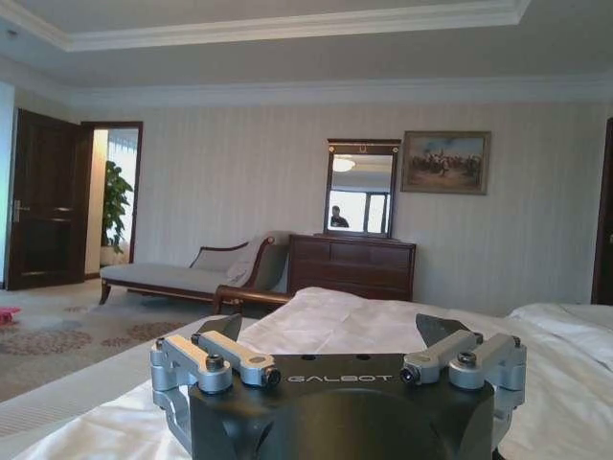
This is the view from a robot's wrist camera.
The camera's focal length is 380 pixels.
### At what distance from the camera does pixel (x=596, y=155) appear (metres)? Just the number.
3.309

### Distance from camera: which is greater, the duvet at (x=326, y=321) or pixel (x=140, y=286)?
pixel (x=140, y=286)

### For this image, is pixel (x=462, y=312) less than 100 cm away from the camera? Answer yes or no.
No.

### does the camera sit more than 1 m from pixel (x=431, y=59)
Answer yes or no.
Yes.

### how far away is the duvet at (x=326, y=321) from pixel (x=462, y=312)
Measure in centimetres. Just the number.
77.1

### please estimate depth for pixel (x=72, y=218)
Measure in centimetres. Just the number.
462.9

